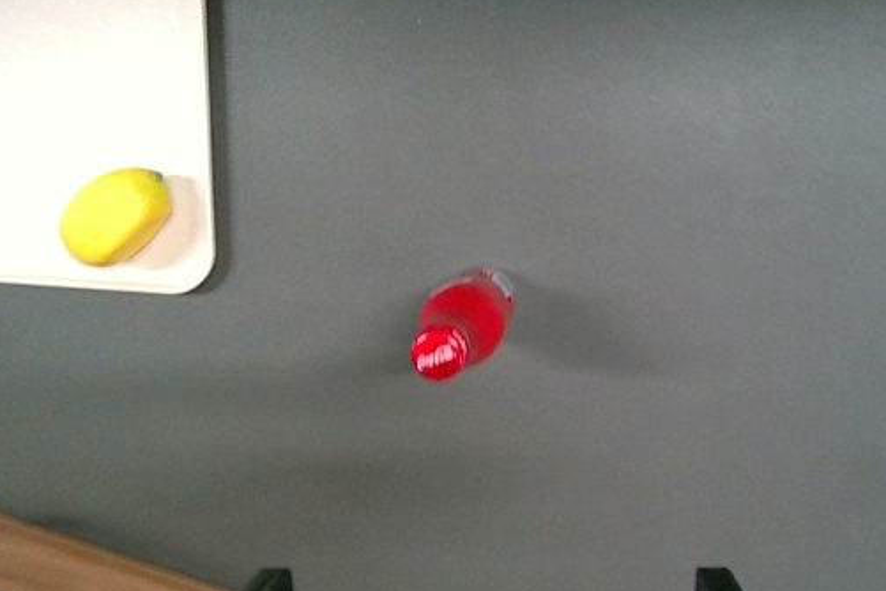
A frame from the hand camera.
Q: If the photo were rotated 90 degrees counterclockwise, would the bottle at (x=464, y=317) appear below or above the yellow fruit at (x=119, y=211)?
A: above
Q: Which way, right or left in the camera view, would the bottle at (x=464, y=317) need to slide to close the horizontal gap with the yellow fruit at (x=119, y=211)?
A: left
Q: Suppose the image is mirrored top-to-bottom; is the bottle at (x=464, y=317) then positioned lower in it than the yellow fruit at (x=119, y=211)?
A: no
